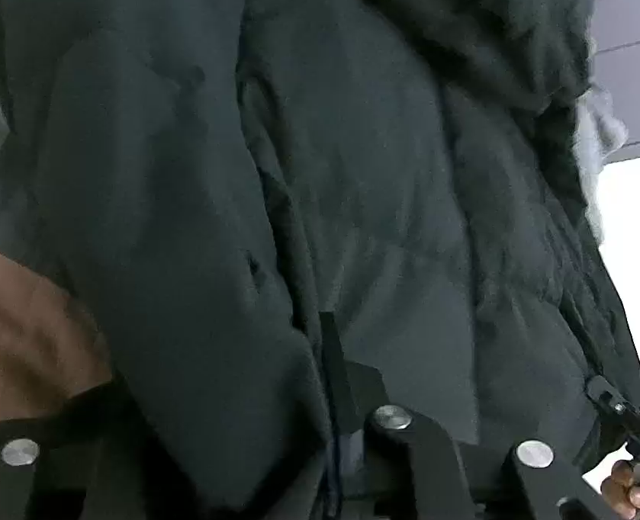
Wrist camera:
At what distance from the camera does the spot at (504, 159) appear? The range from the camera to the spot at (504, 159) is 327 mm.
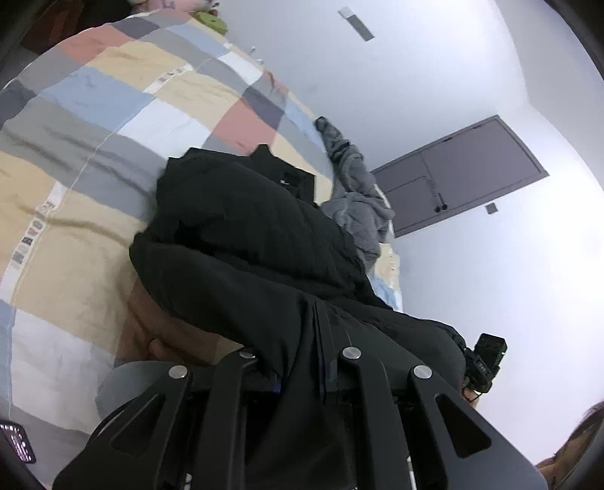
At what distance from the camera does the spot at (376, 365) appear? The range from the camera to the spot at (376, 365) is 70 mm.
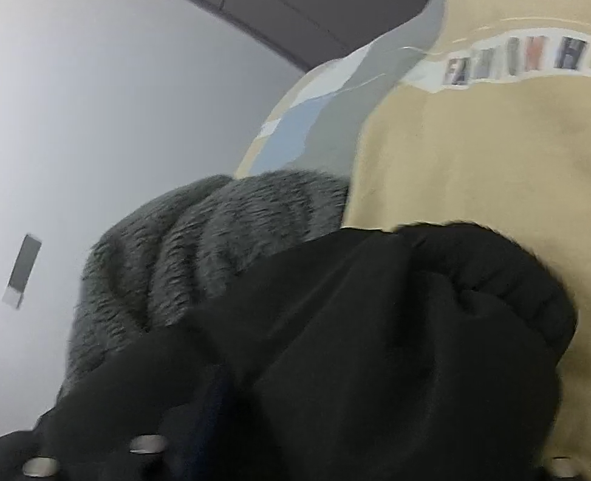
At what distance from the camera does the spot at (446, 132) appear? The range from the camera to the spot at (446, 132) is 154 mm.
